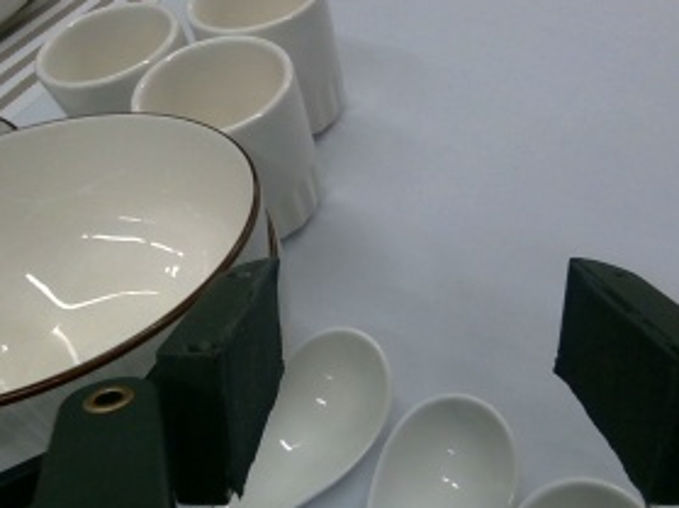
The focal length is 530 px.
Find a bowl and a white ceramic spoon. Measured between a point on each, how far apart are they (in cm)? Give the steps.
Bowl: pixel (52, 239), depth ≈ 17.4 cm
White ceramic spoon: pixel (446, 480), depth ≈ 16.5 cm
Difference across the image ≈ 15.0 cm
Depth difference = 17.4 − 16.5 = 0.9 cm
Total distance = √(difference across the image² + depth difference²) = √(15.0² + 0.9²) = 15.0 cm
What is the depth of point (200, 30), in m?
0.226
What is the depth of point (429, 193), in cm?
24.8
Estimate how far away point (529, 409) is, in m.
0.186
